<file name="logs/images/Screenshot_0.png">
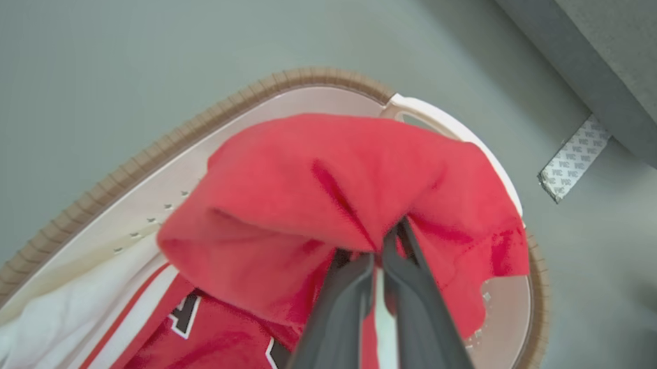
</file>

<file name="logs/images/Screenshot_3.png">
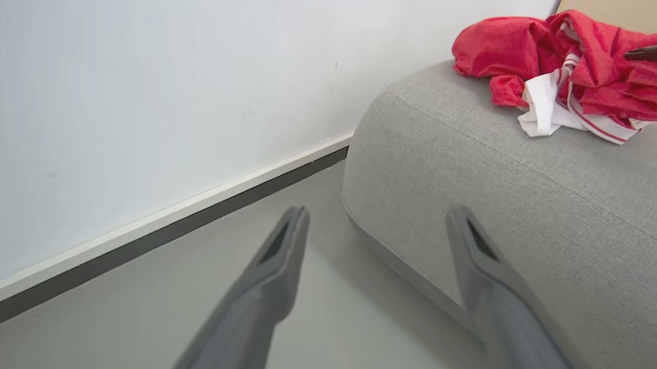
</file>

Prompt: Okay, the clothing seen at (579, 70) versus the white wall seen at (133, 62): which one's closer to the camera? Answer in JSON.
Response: {"answer": "clothing"}

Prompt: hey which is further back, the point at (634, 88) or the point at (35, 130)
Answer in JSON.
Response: {"answer": "point at (35, 130)"}

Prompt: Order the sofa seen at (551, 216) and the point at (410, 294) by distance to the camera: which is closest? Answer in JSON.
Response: {"answer": "sofa seen at (551, 216)"}

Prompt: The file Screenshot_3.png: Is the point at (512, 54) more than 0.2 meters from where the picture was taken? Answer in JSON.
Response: {"answer": true}

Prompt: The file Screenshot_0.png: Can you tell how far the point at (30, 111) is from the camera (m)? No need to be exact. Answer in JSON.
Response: {"answer_m": 0.31}

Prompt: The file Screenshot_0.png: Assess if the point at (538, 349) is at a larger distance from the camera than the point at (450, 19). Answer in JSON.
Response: {"answer": false}

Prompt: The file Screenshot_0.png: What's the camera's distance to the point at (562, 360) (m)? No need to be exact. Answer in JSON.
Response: {"answer_m": 0.33}

